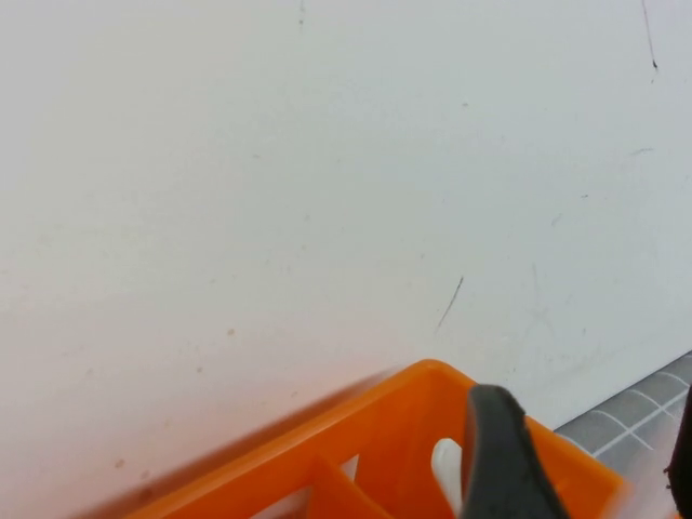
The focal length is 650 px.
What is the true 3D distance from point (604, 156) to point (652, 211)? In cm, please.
I get 8.3 centimeters.
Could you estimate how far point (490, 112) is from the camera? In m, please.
Approximately 0.252 meters.
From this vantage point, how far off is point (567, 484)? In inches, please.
Its depth is about 10.0 inches.
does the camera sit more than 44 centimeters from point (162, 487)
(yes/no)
No
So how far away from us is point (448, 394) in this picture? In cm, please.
28.0 centimeters from the camera.
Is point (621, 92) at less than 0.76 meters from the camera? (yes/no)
Yes
